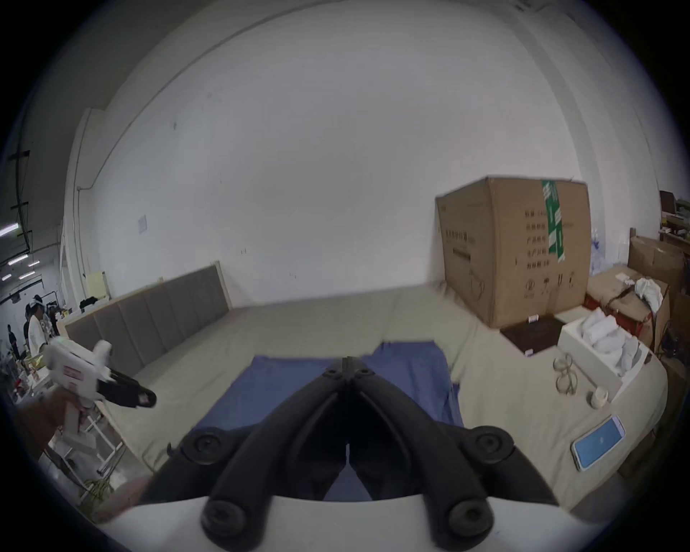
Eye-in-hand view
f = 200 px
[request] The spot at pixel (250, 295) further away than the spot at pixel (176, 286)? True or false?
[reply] true
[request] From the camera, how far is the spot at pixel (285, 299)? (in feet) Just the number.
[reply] 4.4
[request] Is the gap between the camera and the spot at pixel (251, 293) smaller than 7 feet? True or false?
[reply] true
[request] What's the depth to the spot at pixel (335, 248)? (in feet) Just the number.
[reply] 3.9
